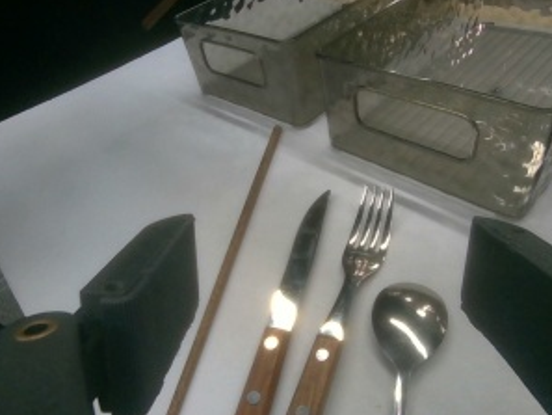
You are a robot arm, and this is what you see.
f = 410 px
The Euclidean distance from the metal spoon at (407, 322) to pixel (346, 125) measures 0.150 metres.
As the crow flies, the wood-handled knife at (302, 254) to pixel (482, 166) is 0.116 metres.
Of the metal spoon at (407, 322) and pixel (171, 315), the one nearer the lens is pixel (171, 315).
The camera is separated from pixel (346, 125) by 0.292 metres.
Measured in 3D, the distance from pixel (322, 118) to the wood-handled fork at (363, 239) is 0.145 metres.
